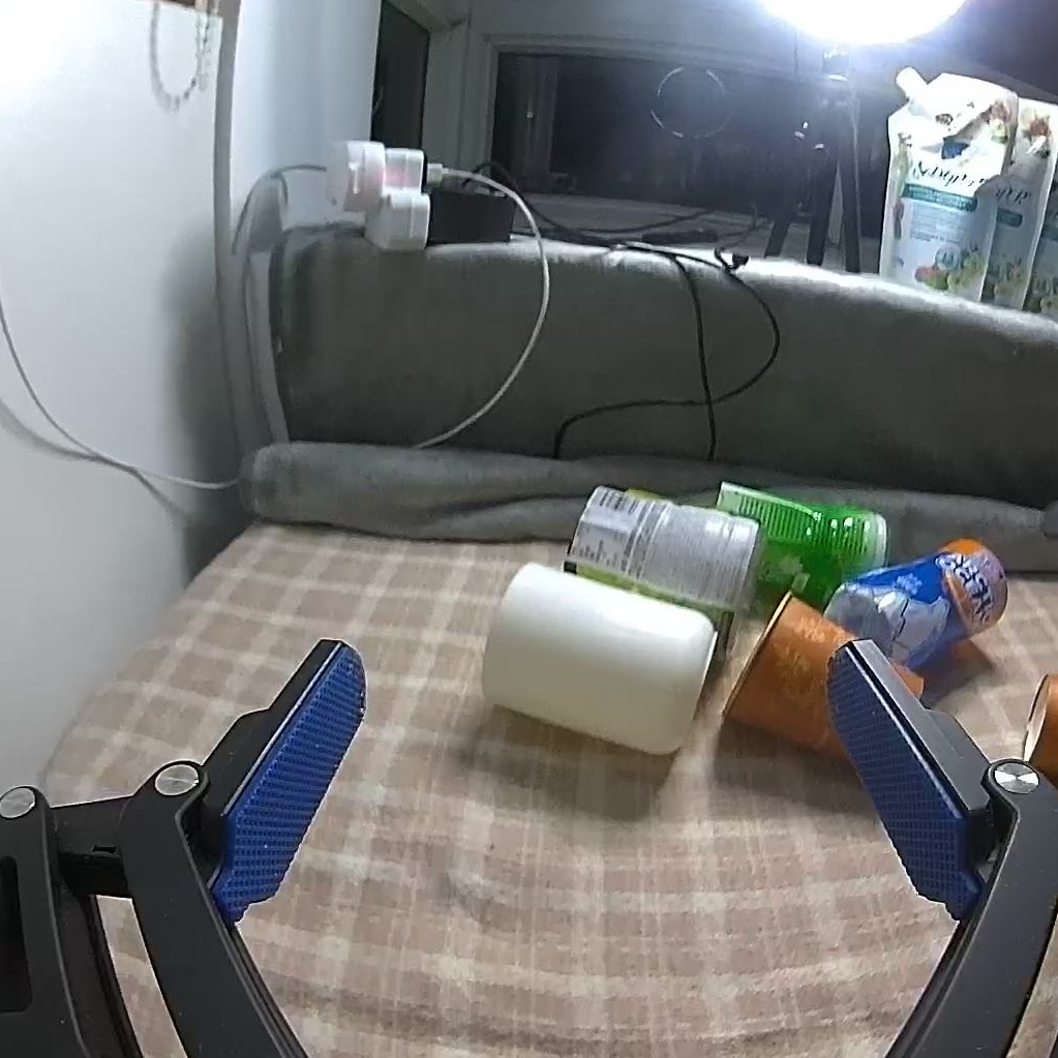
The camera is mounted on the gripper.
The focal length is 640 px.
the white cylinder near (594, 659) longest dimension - 0.09 metres.
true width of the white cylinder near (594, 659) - 0.07 metres.
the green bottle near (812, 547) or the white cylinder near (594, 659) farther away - The green bottle.
